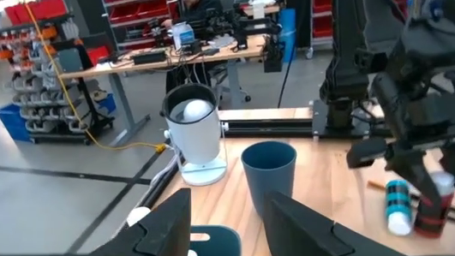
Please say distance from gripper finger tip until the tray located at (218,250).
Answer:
310 millimetres
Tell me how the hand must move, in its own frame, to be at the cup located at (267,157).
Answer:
right by 100 millimetres, down by 112 millimetres and forward by 348 millimetres
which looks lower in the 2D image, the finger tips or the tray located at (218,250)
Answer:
the tray located at (218,250)
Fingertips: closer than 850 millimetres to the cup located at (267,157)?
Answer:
yes
